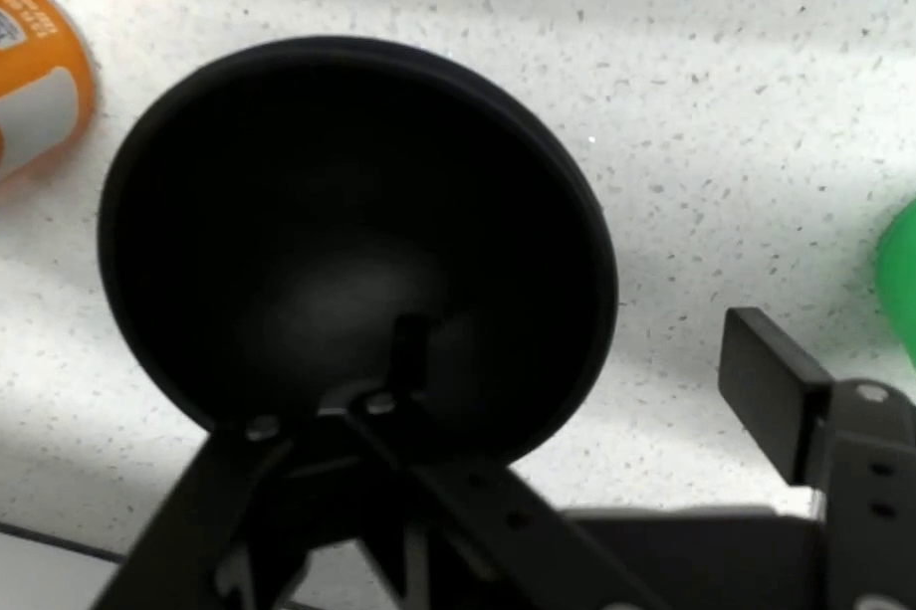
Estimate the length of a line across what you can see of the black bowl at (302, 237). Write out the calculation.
Physical size ≈ 11.8 cm
Opposite edges: (99, 214), (614, 268)
Size in the image = √((614 - 99)² + (268 - 214)²) = 518 px
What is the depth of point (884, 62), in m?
0.187
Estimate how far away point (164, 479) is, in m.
0.303
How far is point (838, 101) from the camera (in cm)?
19.4
